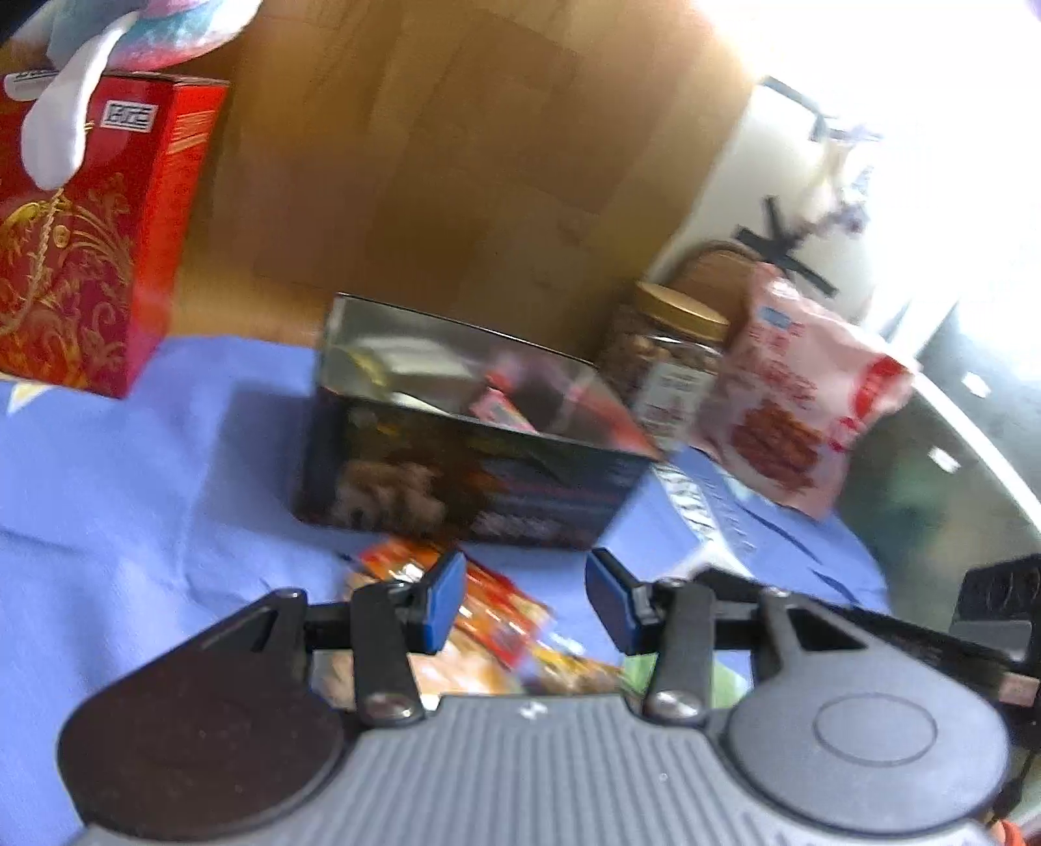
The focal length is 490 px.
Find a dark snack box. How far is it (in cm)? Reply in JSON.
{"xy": [399, 456], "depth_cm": 22.5}
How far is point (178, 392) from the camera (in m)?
0.247
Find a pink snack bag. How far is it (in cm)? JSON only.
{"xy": [804, 380], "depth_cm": 45.5}
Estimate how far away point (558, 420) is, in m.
0.363
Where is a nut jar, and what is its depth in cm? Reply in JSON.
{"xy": [659, 359], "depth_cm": 40.1}
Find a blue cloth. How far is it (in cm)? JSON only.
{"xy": [146, 518], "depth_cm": 17.7}
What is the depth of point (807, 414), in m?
0.461
